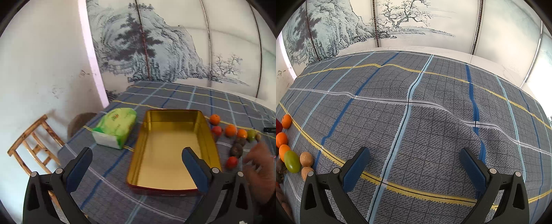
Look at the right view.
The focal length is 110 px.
The direct distance between the painted screen at pixel <396, 26> and the cloth at pixel <431, 121> works out to 51 cm.
The painted screen at pixel <396, 26> appears at a camera distance of 36 cm.
The spot at pixel <397, 139> and the spot at pixel <395, 108> differ in depth, and the closer of them is the spot at pixel <397, 139>.
The 3D distance between the spot at pixel <353, 147> and the spot at pixel <419, 58> comes to 26 cm.
The cloth at pixel <431, 121> lies at roughly 13 cm from the camera.
The direct distance between the spot at pixel <377, 133> and the spot at pixel <397, 139> works out to 3 cm.
